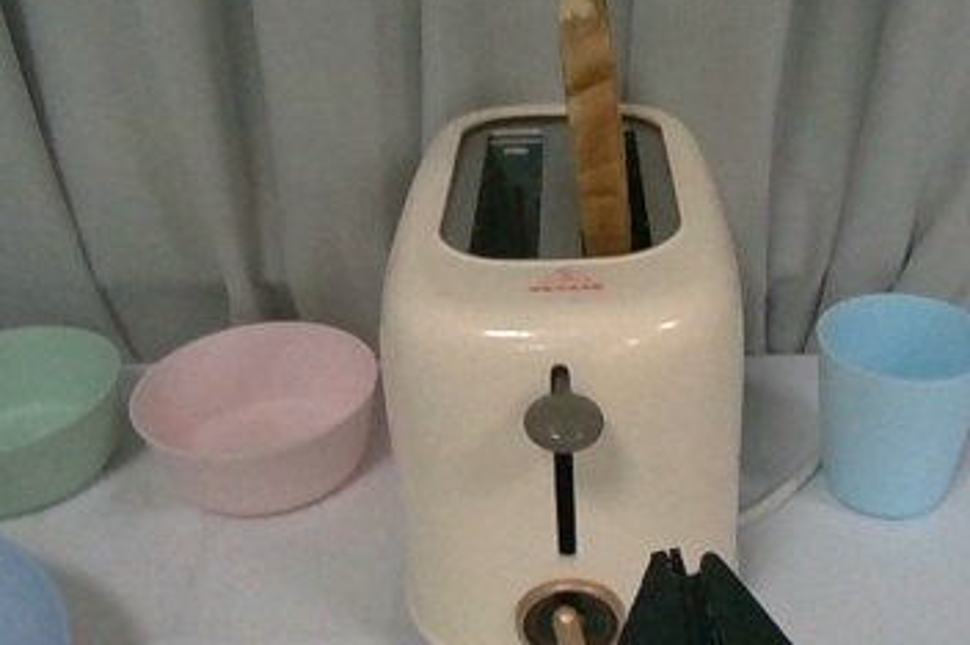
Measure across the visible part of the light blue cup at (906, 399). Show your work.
True span ≈ 10.1 cm
Opposite edges: (906, 296), (906, 516)
Apparent span = 516 - 296 = 220 px
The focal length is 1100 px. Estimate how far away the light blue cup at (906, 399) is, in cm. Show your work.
Distance from the camera = focal length * true span / apparent span = 1100 * 10.1 / 220 = 50.5 cm
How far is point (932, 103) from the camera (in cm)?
51.3
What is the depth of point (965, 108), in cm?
51.5
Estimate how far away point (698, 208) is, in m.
0.416
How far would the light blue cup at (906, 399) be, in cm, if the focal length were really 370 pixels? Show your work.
Distance from the camera = focal length * true span / apparent span = 370 * 10.1 / 220 = 17.0 cm
